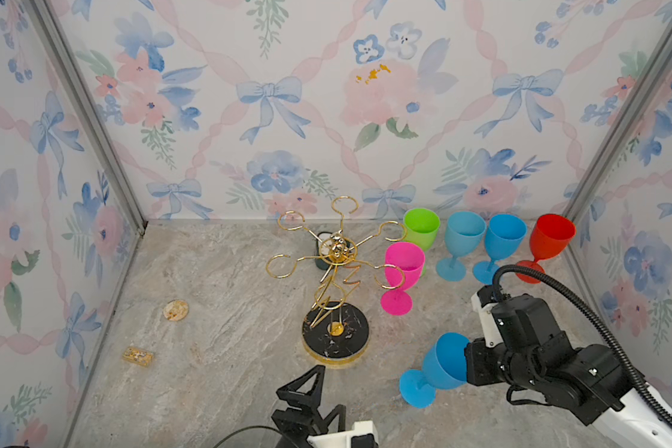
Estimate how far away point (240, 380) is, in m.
0.948
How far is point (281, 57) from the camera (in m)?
0.926
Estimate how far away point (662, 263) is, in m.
0.927
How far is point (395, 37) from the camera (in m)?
0.900
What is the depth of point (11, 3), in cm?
77.3
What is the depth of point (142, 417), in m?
0.892
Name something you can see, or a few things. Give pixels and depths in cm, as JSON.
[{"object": "square cracker piece", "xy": [144, 358], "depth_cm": 96.3}, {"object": "round cracker piece", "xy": [175, 310], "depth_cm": 104.8}]
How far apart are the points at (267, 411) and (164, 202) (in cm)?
65.2
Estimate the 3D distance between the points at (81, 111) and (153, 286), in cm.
41.9
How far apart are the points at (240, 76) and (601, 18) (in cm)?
71.8
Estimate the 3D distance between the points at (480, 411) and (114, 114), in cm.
102.6
